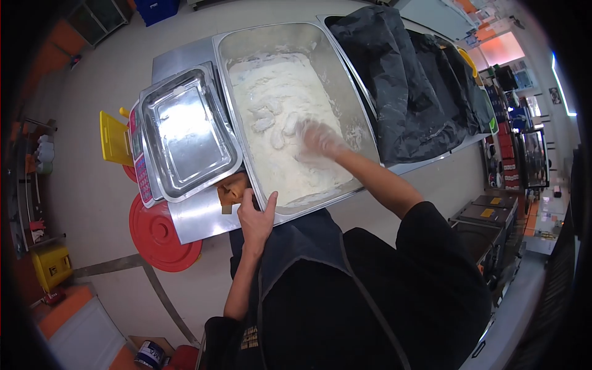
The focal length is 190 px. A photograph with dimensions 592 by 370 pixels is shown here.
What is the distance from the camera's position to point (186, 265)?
0.89 m

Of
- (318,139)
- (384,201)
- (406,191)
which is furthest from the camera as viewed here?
(318,139)

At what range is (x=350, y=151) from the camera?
0.41m

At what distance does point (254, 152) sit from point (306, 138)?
145 mm

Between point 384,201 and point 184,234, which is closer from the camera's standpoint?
point 384,201

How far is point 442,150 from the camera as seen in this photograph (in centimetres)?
48.9

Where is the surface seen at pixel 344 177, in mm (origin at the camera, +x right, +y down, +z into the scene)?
(140, -41, 543)

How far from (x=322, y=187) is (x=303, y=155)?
0.10 metres

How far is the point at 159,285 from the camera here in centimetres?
118.9

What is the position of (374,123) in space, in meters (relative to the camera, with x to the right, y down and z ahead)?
(0.204, -0.175, 0.440)

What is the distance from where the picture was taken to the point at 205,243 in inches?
49.88

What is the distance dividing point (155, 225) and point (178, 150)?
2.346 ft

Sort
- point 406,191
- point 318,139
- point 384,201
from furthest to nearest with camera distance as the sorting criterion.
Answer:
point 318,139
point 384,201
point 406,191

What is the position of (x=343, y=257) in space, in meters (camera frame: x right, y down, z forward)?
(0.075, 0.104, 0.281)

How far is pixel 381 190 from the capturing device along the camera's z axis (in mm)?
355

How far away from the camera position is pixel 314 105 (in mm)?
550

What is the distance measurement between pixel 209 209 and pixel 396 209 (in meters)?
0.48

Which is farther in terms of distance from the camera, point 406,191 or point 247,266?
point 247,266

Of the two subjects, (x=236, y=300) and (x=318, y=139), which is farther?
(x=318, y=139)

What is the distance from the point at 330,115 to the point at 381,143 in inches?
8.08

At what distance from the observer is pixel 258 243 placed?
0.37m

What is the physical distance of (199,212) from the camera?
1.630 ft

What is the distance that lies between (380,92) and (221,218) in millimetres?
556
